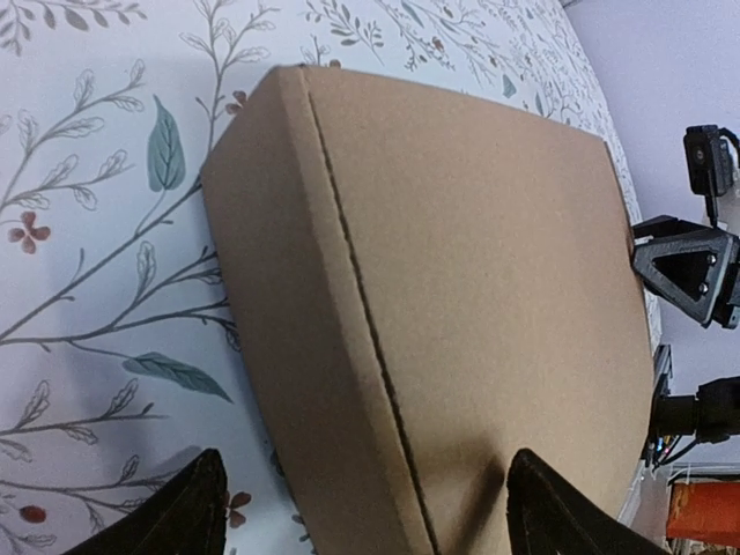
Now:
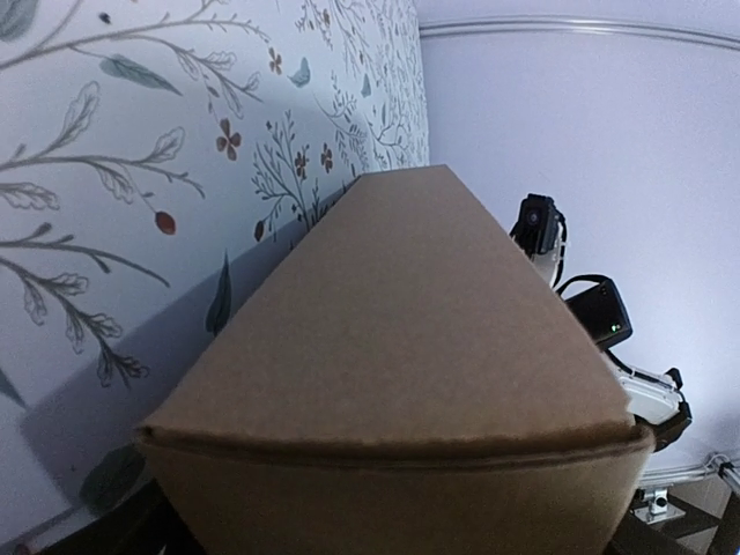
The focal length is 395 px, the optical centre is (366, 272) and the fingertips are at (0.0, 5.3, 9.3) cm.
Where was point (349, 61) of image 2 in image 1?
[479, 71]
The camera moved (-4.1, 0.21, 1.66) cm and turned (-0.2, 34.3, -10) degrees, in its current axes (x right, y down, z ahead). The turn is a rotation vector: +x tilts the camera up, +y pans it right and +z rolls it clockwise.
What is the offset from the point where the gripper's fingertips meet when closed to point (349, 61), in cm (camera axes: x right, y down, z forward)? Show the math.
Same point in image 1: (479, 71)
Lens distortion: too large to triangulate
Depth ≈ 25.4 cm
Right of the camera ≈ -1.2 cm
Down from the camera ≈ -15.0 cm
From the fingertips = (right, down, depth) − fingertips = (-1.2, -15.0, 25.4) − (0.0, 5.3, 9.3) = (-1.2, -20.3, 16.1) cm
Would the fingertips close on that exact spot? no
